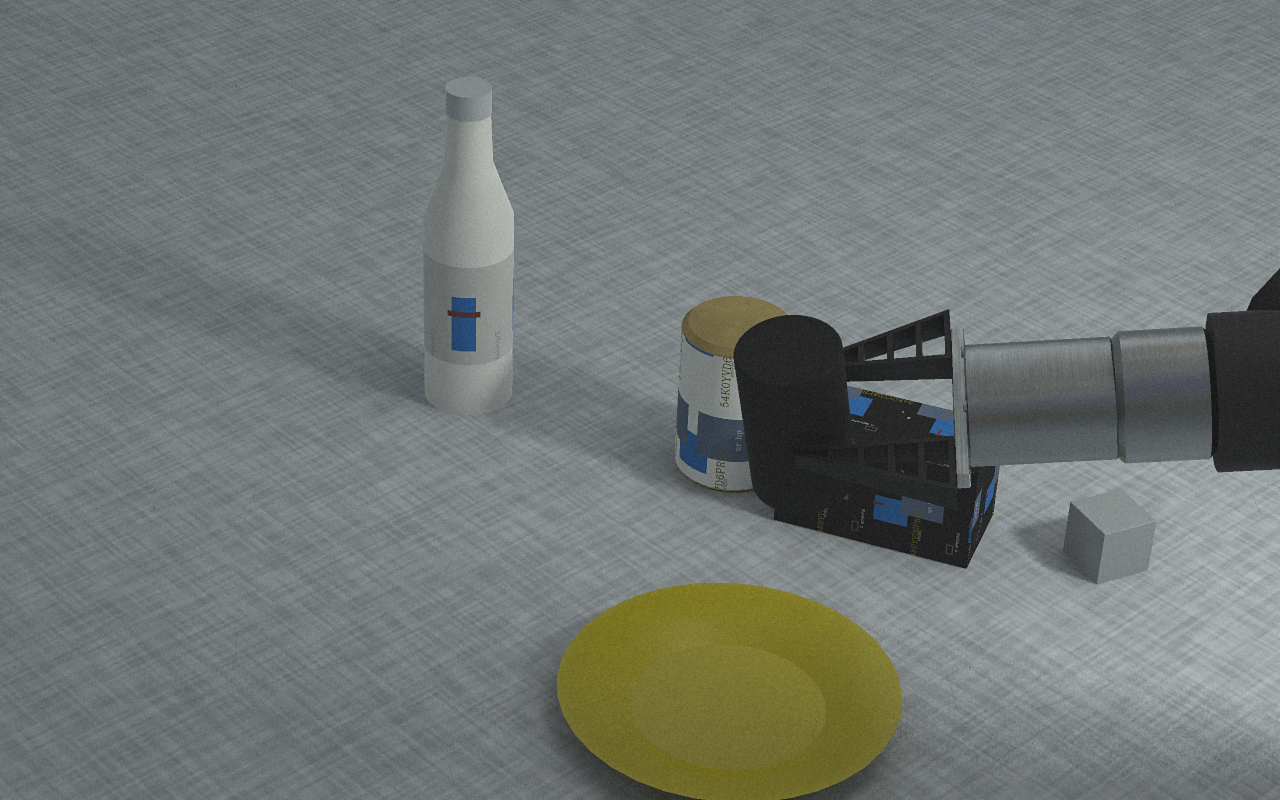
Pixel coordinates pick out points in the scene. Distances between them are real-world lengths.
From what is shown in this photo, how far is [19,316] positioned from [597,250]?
42.7 centimetres

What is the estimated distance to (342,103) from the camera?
216.2 cm

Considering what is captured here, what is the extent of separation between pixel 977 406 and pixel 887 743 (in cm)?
42.4

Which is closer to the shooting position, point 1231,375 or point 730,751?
point 1231,375

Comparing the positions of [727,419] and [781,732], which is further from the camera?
[727,419]

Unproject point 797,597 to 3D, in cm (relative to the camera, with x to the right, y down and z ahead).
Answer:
(9.5, 12.0, 158.7)

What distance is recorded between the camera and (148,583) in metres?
1.605

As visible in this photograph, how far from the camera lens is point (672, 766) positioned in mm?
1465

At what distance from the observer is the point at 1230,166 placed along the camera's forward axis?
6.971 feet

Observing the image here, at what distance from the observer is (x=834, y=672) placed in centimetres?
154.2

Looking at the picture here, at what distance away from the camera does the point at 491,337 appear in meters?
1.748

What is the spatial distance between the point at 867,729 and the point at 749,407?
1.414 ft

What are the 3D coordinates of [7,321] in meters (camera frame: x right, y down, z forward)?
(-0.448, -0.056, 1.856)

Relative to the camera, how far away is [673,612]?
1.578 m

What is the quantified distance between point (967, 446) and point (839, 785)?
42.2cm

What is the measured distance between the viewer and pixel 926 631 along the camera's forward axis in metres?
1.593

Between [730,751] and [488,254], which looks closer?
[730,751]

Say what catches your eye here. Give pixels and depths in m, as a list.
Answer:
- block (1109, 536): 1.621 m
- bottle (468, 264): 1.712 m
